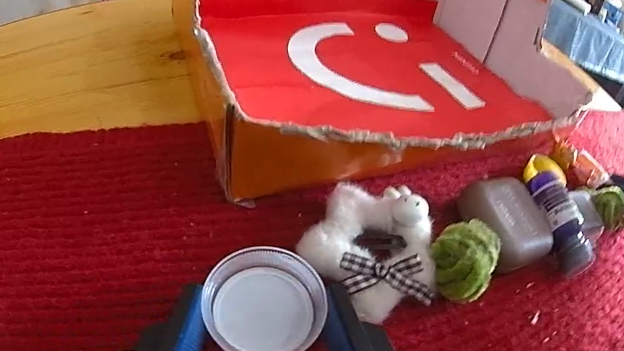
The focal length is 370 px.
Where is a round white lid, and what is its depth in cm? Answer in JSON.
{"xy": [264, 315], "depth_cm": 11.5}
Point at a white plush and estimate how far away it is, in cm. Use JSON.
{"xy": [359, 229], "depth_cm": 14.9}
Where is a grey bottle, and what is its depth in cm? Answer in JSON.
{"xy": [508, 223], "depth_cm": 14.8}
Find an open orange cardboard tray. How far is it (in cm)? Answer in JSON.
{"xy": [323, 157], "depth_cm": 14.5}
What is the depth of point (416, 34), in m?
0.29
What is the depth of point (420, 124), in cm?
20.3
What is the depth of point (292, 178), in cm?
15.4
